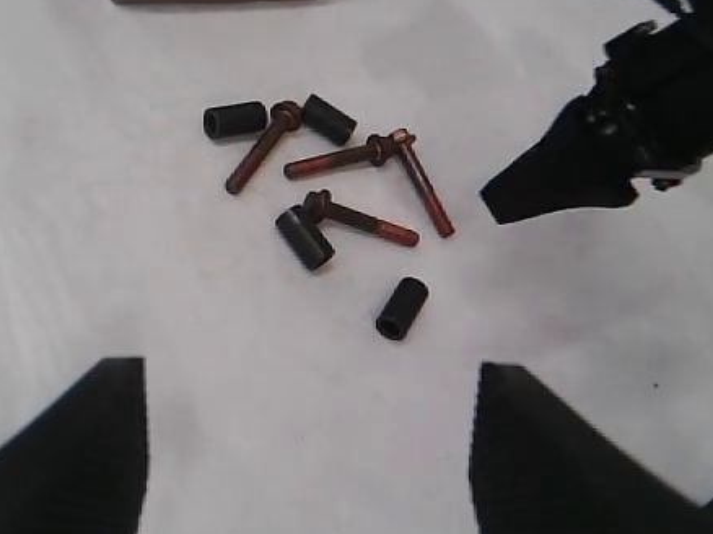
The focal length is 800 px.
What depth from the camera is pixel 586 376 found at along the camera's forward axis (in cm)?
48.3

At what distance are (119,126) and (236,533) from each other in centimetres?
21.1

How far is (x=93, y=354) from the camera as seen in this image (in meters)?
0.357

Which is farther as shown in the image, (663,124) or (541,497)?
(663,124)

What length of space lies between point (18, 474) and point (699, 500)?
469 mm

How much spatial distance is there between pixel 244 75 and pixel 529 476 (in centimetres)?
41.1

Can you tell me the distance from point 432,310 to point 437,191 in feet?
0.275

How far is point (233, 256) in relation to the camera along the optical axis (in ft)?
1.351

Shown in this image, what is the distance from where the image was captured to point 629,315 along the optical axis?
524mm

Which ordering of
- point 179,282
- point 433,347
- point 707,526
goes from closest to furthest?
point 707,526
point 179,282
point 433,347

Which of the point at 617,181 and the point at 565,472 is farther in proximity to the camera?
the point at 617,181

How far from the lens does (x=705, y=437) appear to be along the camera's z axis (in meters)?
0.504

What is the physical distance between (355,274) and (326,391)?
0.071 metres

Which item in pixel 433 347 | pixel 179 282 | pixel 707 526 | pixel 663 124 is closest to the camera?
pixel 707 526

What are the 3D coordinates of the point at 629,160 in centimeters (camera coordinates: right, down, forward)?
(11.4, -4.5, 34.5)

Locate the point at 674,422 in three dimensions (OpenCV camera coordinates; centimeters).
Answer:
(18.7, 9.1, 49.9)

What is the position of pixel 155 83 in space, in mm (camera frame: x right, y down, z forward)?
(-112, -102, 438)

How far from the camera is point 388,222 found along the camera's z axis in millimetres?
459

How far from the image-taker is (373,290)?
1.452 ft

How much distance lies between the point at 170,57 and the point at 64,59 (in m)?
0.060

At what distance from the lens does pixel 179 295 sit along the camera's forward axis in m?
0.389

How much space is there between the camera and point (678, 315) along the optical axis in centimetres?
54.5

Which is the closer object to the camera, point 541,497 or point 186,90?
point 541,497
